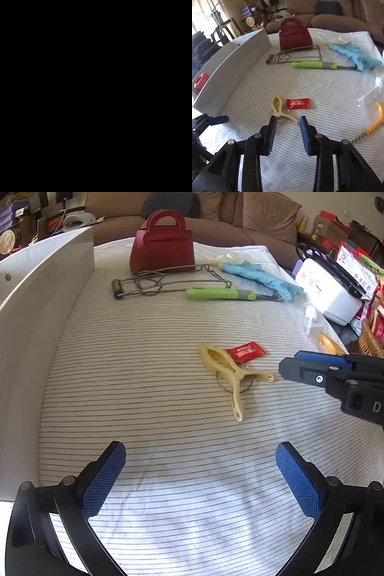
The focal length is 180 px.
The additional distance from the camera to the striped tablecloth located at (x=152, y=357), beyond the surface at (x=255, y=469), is 5cm.
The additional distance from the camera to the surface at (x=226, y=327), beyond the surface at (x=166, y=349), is 3cm.
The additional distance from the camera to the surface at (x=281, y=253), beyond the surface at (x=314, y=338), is 57cm.
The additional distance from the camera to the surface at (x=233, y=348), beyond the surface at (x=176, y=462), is 8cm.
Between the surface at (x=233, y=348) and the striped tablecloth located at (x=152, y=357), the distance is 10cm.
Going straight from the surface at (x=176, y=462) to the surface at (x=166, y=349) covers 12cm.
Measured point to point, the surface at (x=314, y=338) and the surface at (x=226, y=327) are 17cm apart.
